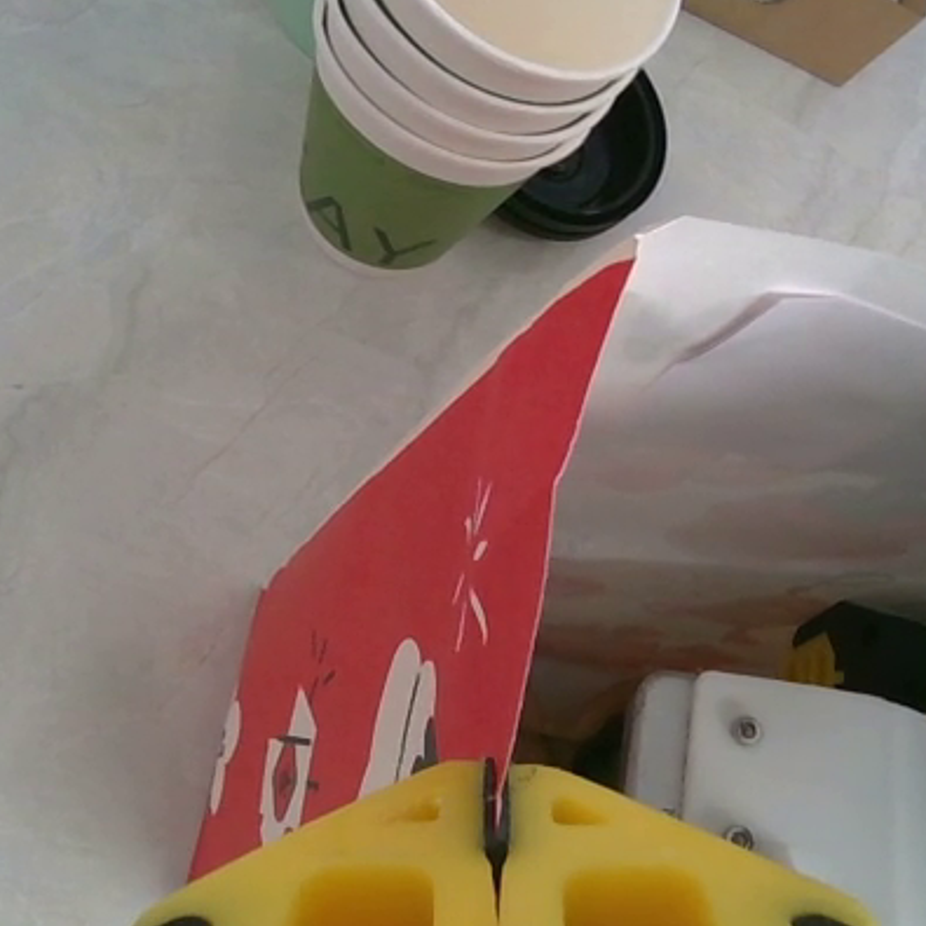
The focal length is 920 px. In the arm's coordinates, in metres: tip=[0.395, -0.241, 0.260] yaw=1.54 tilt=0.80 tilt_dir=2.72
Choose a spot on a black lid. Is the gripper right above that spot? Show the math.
Black lid: pixel (603, 184)
Spot straight below the gripper: (246, 757)
Error right in the picture: about 0.133 m
Error up in the picture: about 0.229 m
Picture right, in the arm's axes = (cos(yaw), sin(yaw)) = (cos(1.54), sin(1.54)) = (0.031, 1.000)
Picture up, in the arm's axes = (-sin(yaw), cos(yaw)) = (-1.000, 0.031)
Move = error right * picture right + error up * picture up = 0.133 * (0.031, 1.000) + 0.229 * (-1.000, 0.031) = (-0.225, 0.140) m
New position = tip + move = (0.395, -0.241) + (-0.225, 0.140) = (0.170, -0.101) m
Distance to move = sqrt((-0.225)^2 + 0.140^2) = 0.265 m
Lined up (within 0.02 m)? 0.265 >= 0.02, so no
